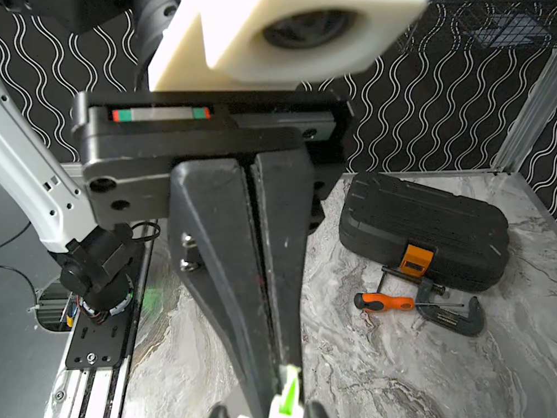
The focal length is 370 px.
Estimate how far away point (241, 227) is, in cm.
11.7
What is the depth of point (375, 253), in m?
0.591
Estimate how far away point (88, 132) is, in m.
0.112
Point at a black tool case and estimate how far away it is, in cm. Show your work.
Pixel: (394, 212)
Edge pixels: (342, 210), (508, 255)
Apparent size = sqrt((508 - 342)^2 + (255 - 210)^2) = 172 px
Real size ≈ 25.2 cm
Distance = focal length * real size / apparent size = 370 * 25.2 / 172 = 54.2 cm
